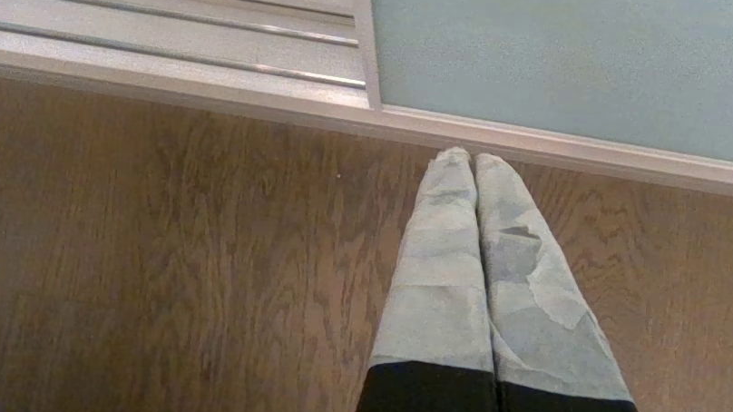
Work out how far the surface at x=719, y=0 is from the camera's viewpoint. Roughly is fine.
It's roughly 28 centimetres from the lens.
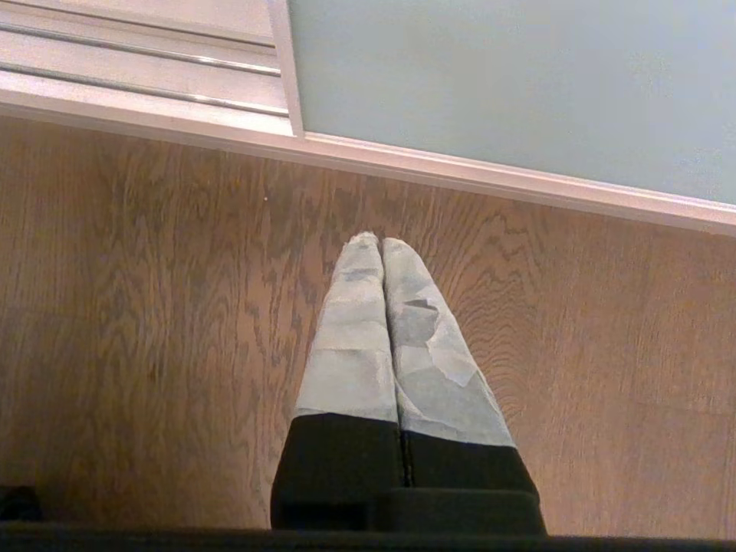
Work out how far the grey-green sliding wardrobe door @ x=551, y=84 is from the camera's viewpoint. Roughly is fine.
It's roughly 33 centimetres from the lens.
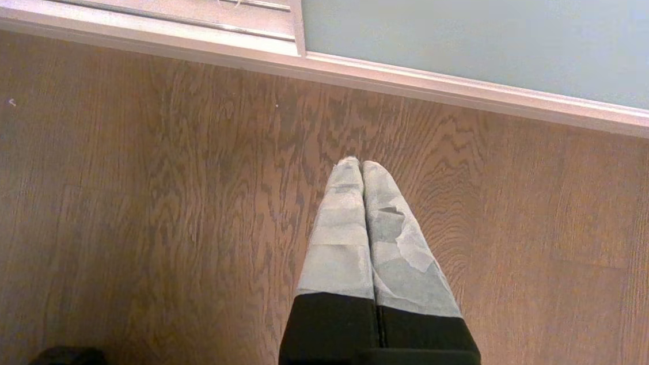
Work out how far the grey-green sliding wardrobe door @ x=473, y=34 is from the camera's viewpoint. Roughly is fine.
It's roughly 38 centimetres from the lens.
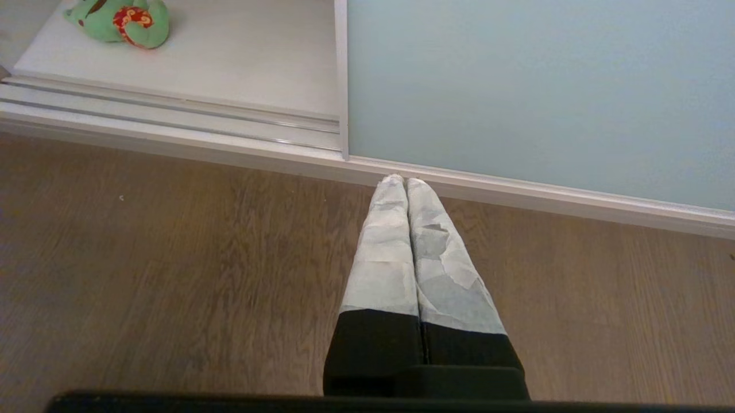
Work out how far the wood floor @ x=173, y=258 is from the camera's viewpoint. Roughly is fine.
It's roughly 68 centimetres from the lens.
